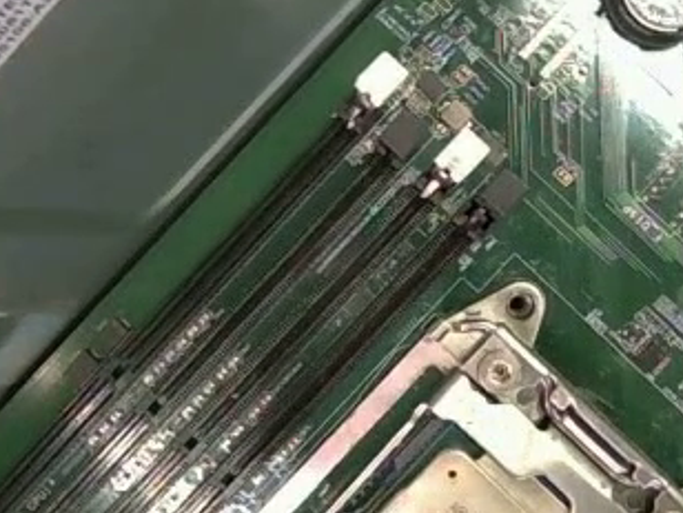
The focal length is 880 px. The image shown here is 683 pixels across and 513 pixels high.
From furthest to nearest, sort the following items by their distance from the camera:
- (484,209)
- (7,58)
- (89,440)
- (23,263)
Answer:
(89,440) → (484,209) → (23,263) → (7,58)

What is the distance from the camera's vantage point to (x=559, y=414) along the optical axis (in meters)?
0.17

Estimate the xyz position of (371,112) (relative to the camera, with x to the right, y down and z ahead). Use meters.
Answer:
(0.006, -0.028, 0.167)

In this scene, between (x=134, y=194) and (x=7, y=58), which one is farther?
(x=134, y=194)

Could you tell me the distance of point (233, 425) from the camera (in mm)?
180

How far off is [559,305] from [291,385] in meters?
0.06

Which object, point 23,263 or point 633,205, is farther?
point 633,205

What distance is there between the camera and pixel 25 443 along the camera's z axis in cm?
18.4

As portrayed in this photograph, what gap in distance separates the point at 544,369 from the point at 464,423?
19mm

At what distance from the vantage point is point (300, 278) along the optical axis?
0.18 metres

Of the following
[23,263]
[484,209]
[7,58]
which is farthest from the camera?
[484,209]

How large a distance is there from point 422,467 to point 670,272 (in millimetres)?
63

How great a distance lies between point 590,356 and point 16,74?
12.8cm

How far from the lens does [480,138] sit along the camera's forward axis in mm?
159

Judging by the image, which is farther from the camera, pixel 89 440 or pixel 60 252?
pixel 89 440

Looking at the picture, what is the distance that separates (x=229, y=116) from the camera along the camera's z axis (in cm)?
16.8

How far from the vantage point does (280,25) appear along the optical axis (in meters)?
0.15

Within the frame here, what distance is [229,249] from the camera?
17.8 centimetres

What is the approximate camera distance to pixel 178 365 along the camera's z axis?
17.9cm

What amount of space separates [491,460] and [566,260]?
42 mm

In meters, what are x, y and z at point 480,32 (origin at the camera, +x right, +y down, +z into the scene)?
(0.028, -0.046, 0.176)

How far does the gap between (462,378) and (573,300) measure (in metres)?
0.03

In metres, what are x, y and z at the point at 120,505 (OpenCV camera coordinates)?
(-0.045, 0.051, 0.182)
